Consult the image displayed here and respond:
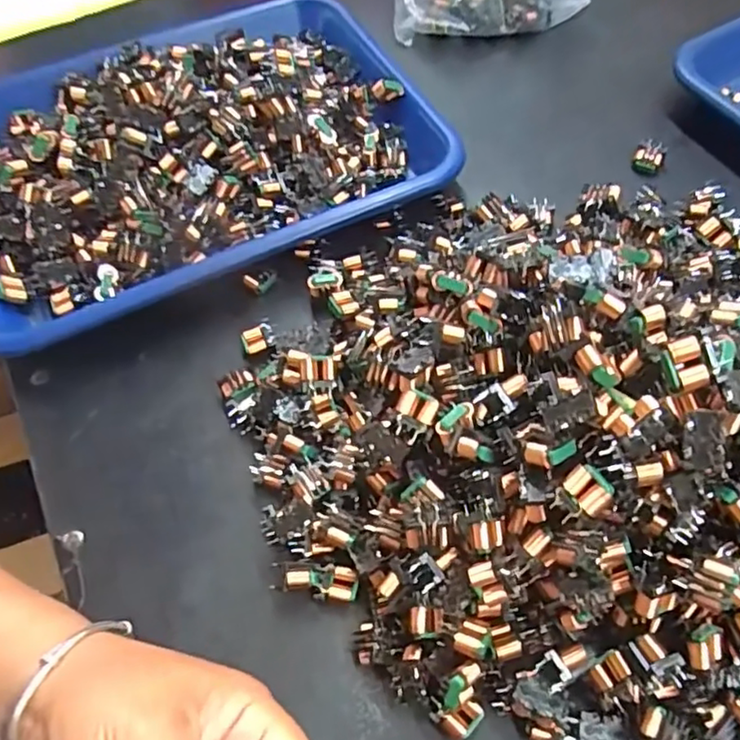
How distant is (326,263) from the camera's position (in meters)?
0.42

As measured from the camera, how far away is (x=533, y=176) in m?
0.56

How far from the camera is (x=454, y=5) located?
1.816 feet

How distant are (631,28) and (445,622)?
0.61m

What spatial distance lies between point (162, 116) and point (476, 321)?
0.911 ft

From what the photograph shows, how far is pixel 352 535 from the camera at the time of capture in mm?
301

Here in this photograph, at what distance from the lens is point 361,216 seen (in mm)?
415

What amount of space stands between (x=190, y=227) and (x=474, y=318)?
8.35 inches

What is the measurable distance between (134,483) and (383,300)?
174mm

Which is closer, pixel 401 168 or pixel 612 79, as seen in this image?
pixel 401 168

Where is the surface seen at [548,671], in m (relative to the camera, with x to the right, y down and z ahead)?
(0.081, 0.136, 0.257)

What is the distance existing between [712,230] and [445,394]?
199mm

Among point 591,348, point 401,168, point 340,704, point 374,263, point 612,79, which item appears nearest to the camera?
point 591,348

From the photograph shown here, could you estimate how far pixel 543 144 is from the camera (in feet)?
1.82

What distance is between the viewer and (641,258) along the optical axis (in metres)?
0.30

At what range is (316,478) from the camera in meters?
0.33

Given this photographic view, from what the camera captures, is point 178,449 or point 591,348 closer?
point 591,348

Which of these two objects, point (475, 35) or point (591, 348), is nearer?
point (591, 348)

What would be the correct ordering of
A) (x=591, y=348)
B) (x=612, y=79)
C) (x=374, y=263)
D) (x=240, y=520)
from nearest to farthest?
(x=591, y=348) → (x=240, y=520) → (x=374, y=263) → (x=612, y=79)

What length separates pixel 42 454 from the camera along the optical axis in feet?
1.22

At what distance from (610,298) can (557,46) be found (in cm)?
38.8

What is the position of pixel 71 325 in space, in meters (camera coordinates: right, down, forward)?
(-0.171, -0.023, 0.384)

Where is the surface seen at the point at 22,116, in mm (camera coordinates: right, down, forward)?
(-246, -179, 491)
